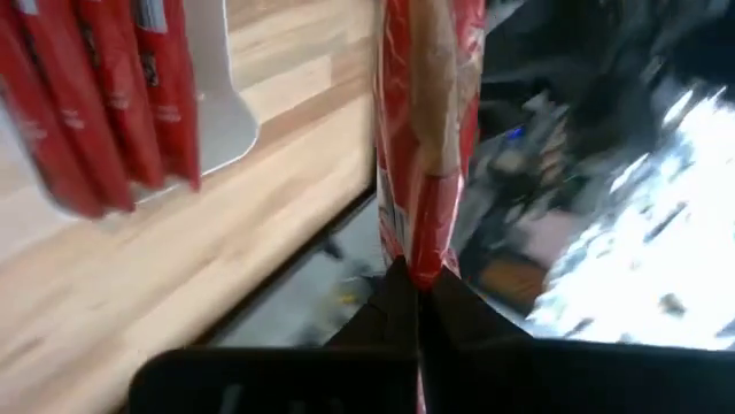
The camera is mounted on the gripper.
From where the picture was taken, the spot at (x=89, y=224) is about 28 centimeters away.
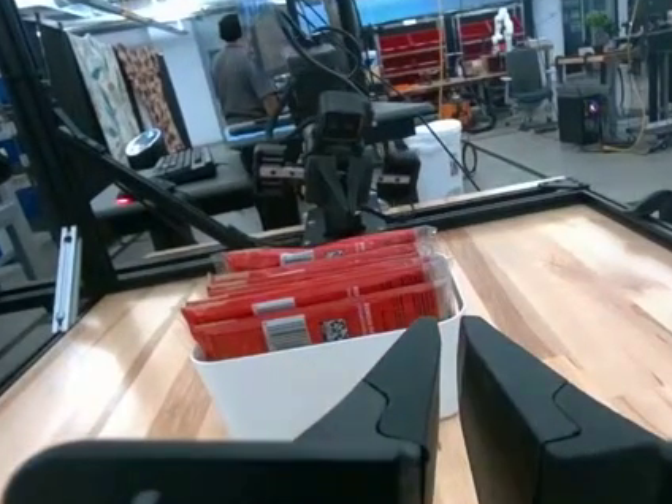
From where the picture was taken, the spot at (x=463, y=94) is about 483 centimeters away.
